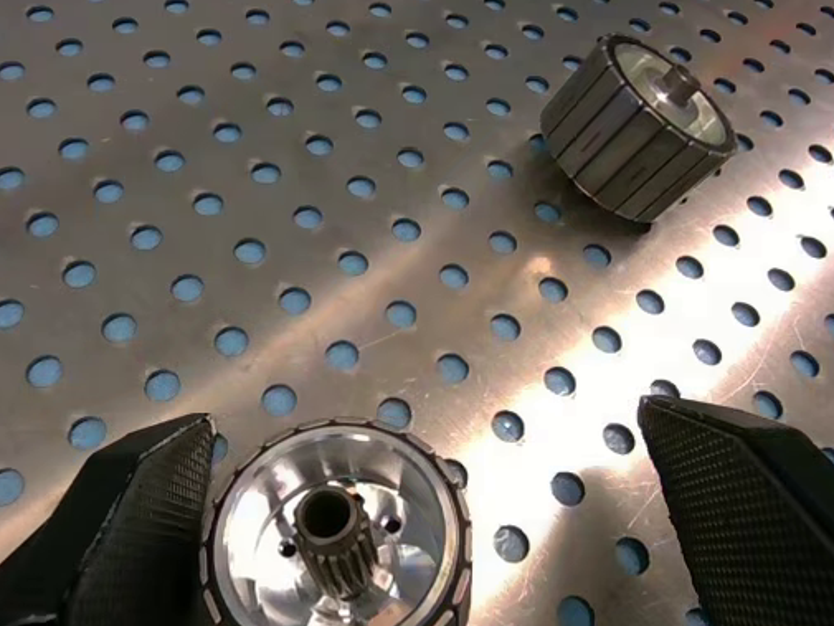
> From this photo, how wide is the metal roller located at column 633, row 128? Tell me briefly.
The metal roller located at column 633, row 128 is roughly 34 mm across.
